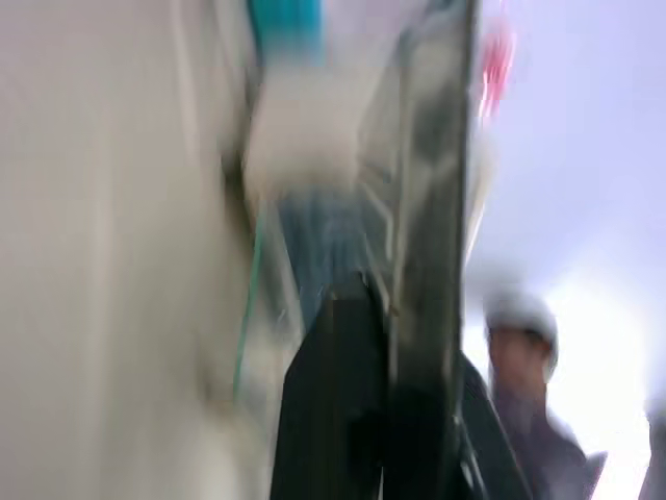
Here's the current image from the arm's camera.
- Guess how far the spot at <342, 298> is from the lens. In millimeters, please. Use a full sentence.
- Measured from the camera, the spot at <342, 298> is 73 mm away.
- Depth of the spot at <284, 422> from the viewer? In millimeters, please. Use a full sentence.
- In camera coordinates, the spot at <284, 422> has a depth of 60 mm.
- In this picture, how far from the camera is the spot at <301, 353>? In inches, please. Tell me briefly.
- The depth of the spot at <301, 353> is 2.6 in.
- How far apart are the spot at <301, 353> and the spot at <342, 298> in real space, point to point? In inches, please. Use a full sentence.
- The segment joining the spot at <301, 353> and the spot at <342, 298> has a length of 0.5 in.
